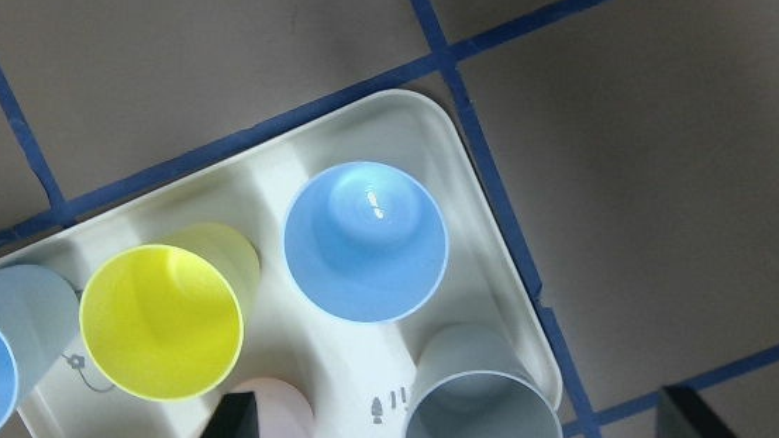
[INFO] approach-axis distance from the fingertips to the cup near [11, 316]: 15 centimeters
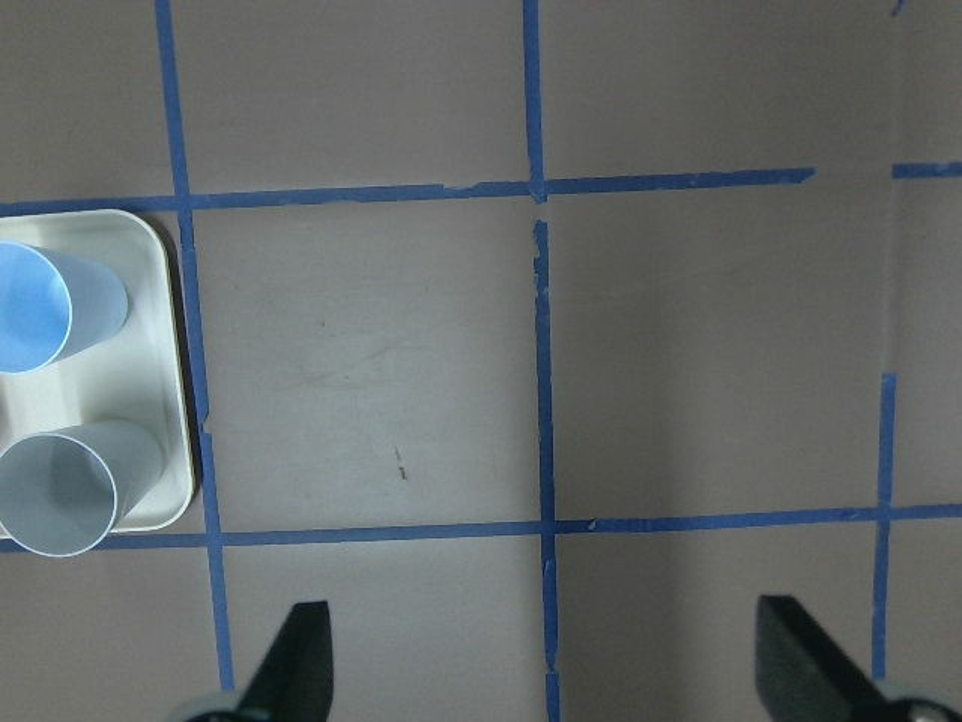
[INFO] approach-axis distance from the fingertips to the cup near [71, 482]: 30 centimeters
